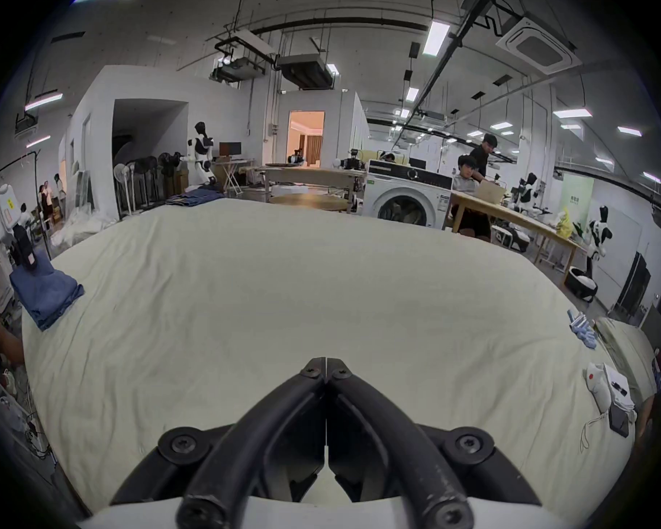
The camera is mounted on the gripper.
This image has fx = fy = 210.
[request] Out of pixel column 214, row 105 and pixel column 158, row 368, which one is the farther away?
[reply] pixel column 214, row 105
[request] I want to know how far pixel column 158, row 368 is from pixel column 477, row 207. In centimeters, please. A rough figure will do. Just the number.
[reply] 170
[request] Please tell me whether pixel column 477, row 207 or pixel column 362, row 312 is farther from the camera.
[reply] pixel column 477, row 207
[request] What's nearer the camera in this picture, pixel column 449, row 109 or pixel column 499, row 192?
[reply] pixel column 499, row 192
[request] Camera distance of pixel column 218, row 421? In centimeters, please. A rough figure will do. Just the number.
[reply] 14
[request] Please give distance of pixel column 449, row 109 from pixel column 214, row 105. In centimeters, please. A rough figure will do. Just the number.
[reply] 818
